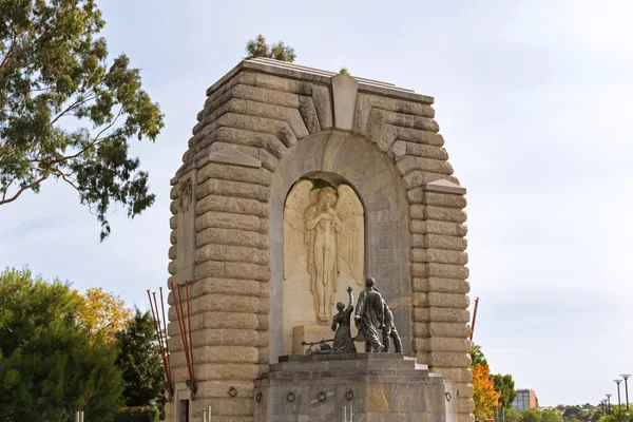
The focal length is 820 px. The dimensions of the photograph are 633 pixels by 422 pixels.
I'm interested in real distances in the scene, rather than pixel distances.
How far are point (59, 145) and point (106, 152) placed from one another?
1.78m

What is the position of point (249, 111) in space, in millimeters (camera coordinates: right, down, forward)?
(-1647, -2451, 20203)

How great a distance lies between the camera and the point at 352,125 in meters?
21.5

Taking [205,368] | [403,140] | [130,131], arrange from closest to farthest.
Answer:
[205,368]
[403,140]
[130,131]

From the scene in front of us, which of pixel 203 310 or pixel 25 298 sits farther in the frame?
pixel 25 298

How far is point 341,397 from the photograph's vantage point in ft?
56.7

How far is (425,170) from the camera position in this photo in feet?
73.0

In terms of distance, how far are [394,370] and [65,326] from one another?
11194mm

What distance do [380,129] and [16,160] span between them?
11.0 meters

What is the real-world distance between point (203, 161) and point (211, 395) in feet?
17.7

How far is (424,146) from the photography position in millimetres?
22453

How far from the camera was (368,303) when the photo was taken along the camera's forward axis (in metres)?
18.7

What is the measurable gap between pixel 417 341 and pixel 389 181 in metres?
4.33

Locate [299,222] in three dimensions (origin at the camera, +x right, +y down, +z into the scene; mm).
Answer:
(-459, 292, 21688)

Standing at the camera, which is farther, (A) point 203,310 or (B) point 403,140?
(B) point 403,140

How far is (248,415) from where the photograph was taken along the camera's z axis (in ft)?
60.7

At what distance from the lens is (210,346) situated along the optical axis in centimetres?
1847

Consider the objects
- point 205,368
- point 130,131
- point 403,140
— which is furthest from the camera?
point 130,131

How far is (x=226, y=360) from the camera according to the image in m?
18.5

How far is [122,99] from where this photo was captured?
28.4m

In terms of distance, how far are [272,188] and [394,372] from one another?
235 inches

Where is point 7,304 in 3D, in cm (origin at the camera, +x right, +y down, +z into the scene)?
(-902, 273, 2403)
